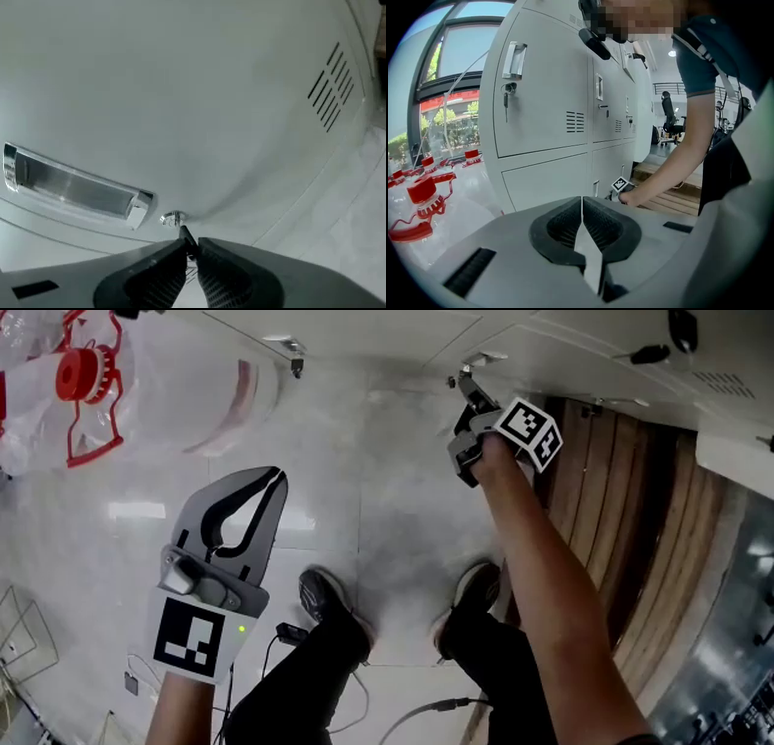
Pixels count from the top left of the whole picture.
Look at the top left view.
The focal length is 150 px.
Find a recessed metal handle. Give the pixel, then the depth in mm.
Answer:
(71, 187), 104 mm

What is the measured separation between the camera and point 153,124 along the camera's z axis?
101 mm

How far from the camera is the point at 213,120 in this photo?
11.1 cm

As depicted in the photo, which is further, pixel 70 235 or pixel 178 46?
pixel 70 235

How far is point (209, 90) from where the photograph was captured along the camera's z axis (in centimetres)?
10.0

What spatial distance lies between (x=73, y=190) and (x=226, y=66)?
158 mm

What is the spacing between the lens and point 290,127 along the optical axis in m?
0.133

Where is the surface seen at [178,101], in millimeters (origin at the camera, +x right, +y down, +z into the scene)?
(-10, -36, 98)

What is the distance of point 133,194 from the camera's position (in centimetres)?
12.1

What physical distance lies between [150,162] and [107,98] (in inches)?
2.19

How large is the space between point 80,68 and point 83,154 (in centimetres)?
6.0

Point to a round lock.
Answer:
(168, 219)

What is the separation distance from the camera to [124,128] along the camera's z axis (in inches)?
3.81

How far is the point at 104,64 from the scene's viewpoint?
0.249ft

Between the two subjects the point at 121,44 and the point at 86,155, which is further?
the point at 86,155

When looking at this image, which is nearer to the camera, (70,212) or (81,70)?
(81,70)

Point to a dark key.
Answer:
(185,241)

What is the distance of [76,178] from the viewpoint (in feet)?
0.333

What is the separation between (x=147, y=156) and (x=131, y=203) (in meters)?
0.050

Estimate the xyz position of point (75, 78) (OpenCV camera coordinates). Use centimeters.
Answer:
(-7.4, -4.9, 7.4)

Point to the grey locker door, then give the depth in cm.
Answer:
(168, 58), 8.4 cm
